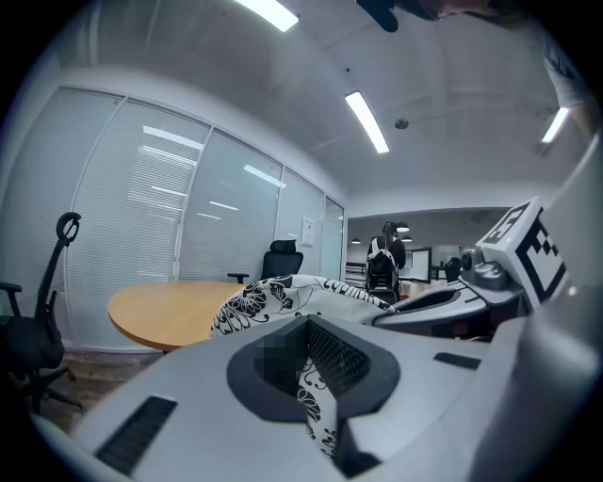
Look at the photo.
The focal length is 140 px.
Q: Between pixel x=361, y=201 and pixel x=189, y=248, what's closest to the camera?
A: pixel x=189, y=248
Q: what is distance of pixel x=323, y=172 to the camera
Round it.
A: 9ft
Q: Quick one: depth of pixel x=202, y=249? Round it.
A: 4ft
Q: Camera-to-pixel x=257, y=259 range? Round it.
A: 5ft
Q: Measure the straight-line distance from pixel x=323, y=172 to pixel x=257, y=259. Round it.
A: 7ft
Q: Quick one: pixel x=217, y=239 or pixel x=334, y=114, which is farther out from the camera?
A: pixel x=334, y=114
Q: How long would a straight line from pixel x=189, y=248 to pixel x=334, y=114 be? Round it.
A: 10ft
